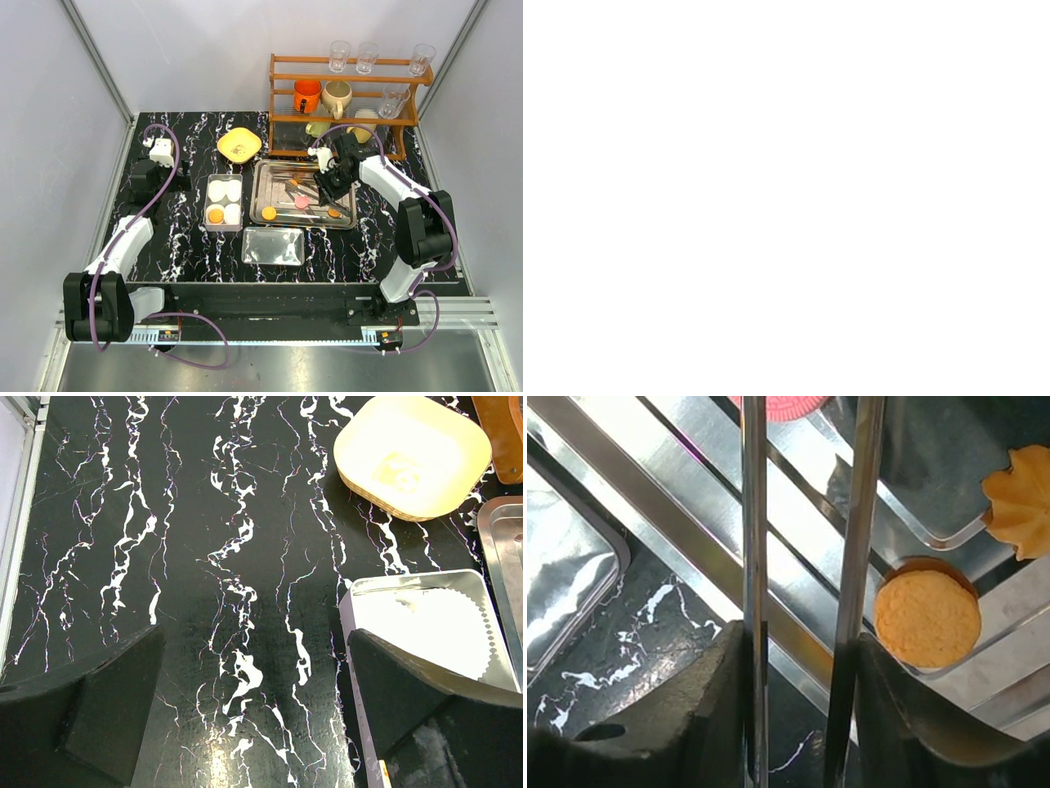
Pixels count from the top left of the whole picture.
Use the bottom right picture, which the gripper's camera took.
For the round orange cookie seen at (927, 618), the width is 4.1 cm.
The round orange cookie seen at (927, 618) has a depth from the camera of 20.4 cm.
